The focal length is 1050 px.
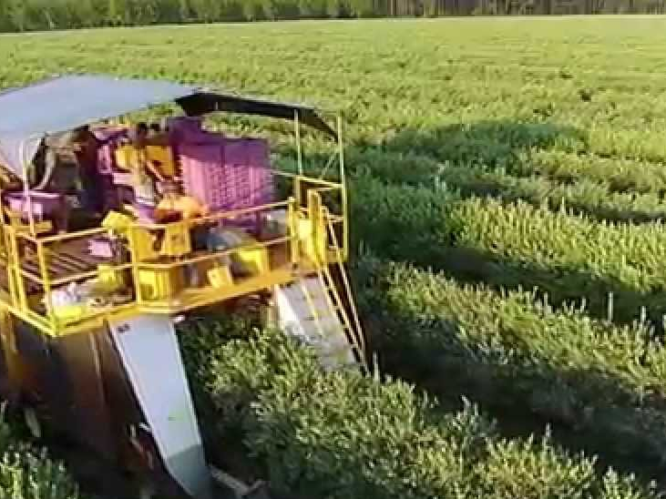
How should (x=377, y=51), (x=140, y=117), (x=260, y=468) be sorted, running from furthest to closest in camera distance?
(x=377, y=51)
(x=140, y=117)
(x=260, y=468)

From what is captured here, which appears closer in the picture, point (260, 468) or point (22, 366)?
point (260, 468)

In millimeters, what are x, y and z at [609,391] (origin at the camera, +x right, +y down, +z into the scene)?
(1868, 956, 7124)

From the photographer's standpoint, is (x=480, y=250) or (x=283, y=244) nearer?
(x=283, y=244)

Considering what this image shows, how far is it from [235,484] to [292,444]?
24.8 inches

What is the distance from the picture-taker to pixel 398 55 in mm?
36162

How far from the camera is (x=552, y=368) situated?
7479mm

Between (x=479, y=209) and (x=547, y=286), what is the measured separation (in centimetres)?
159

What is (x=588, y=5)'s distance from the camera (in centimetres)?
7888

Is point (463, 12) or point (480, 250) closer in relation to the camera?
point (480, 250)

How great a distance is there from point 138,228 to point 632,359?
3.44 m

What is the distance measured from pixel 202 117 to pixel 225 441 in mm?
2864

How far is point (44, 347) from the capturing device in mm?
7947

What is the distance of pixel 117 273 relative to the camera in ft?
23.1

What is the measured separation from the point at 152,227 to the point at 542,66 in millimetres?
26064

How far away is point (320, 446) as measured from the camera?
6051mm

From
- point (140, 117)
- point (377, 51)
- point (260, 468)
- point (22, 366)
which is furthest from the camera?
point (377, 51)

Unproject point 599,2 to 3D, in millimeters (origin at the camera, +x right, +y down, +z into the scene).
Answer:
(19720, -18344, 78273)

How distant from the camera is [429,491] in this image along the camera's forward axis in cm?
547

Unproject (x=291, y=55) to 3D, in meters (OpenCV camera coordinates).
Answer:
(-1.53, -7.10, 38.22)

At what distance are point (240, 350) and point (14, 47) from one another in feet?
136

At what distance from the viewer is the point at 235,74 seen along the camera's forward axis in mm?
30173

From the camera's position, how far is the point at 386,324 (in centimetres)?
867
